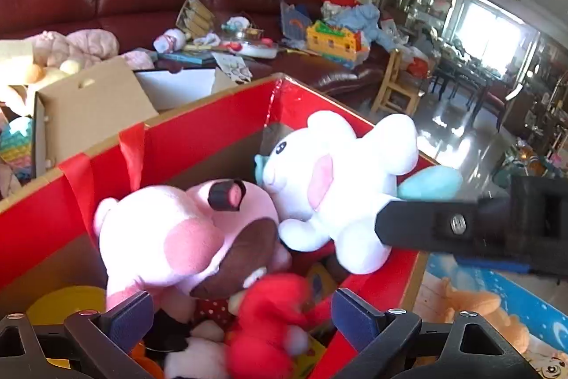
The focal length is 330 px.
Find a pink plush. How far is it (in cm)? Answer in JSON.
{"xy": [177, 242], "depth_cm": 22.0}
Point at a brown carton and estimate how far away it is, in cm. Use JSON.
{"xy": [89, 110], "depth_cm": 59.3}
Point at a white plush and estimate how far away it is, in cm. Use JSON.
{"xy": [341, 180], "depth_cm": 29.6}
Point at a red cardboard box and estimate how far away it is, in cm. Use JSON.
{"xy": [24, 220], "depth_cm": 21.8}
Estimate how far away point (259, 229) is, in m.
0.32
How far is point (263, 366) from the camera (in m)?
0.26
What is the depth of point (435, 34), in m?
3.70
